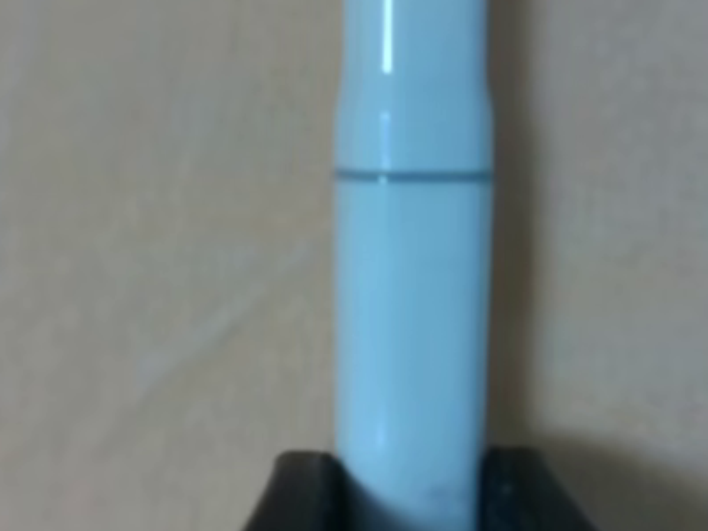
distance camera the spot at pixel column 438, row 381
Answer in cm. Digits only.
10.9

I'd like the distance from the camera to the spot at pixel column 673, row 85. Answer in cm. Digits only.
11.7

What depth would a depth sensor at the camera report for the spot at pixel column 285, row 172? Answer in cm. Digits only.
12.0

Could you estimate how far the spot at pixel column 353, row 121 is from the camera? Answer in cm. Digits only.
10.9

